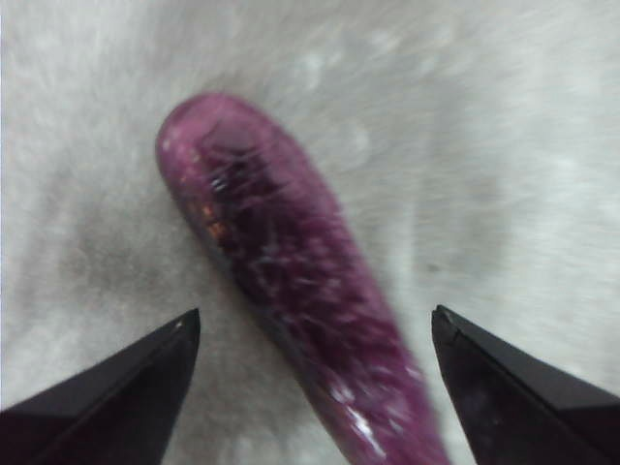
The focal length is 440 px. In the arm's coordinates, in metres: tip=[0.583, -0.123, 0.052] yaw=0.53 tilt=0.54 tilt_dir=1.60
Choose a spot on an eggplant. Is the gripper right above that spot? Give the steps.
Eggplant: at (291, 281)
Going straight down, the gripper lands at: (317, 322)
Gap right in the image ≈ -0.008 m
Gap up in the image ≈ 0.013 m
Image right, in the arm's axes = (cos(yaw), sin(yaw)) = (cos(0.53), sin(0.53)) = (0.863, 0.506)
Image up, in the arm's axes = (-sin(yaw), cos(yaw)) = (-0.506, 0.863)
Move = gap right × image right + gap up × image up = -0.008 × (0.863, 0.506) + 0.013 × (-0.506, 0.863) = (-0.013, 0.007) m
Goal = tip + move = (0.583, -0.123) + (-0.013, 0.007) = (0.570, -0.116) m
Distance to move = √((-0.013)² + 0.007²) = 0.015 m
Lined up (within 0.02 m)? 0.015 < 0.02, so yes
